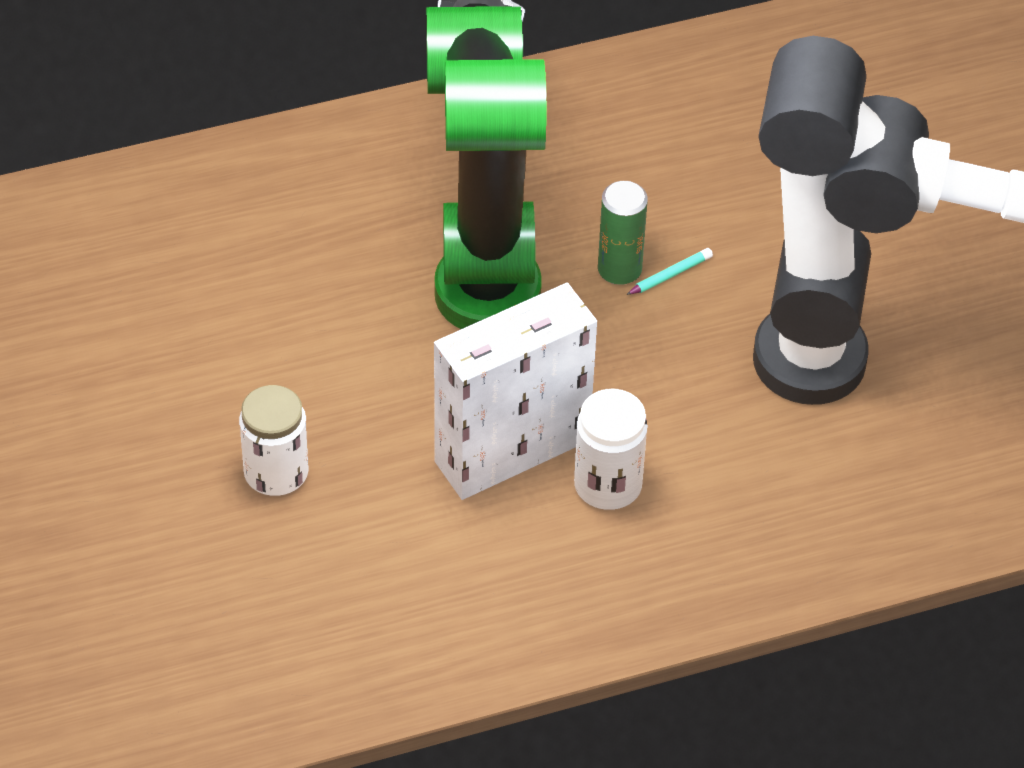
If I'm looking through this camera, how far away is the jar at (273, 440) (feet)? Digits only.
11.1
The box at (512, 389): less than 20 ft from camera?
yes
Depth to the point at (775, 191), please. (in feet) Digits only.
12.3
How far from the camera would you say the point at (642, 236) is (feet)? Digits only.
11.8
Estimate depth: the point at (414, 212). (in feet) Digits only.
12.2
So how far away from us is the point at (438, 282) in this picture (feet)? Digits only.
11.9
